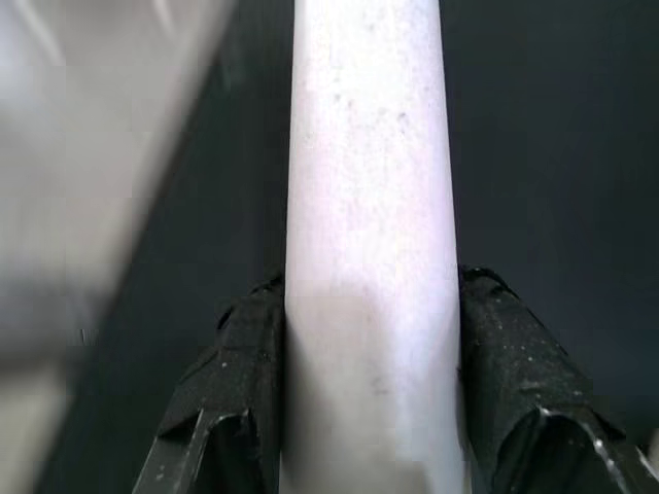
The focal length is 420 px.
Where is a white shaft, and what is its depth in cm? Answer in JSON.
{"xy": [374, 416], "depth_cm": 6.7}
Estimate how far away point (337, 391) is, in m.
0.069
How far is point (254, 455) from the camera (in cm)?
6.1
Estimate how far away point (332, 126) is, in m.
0.078
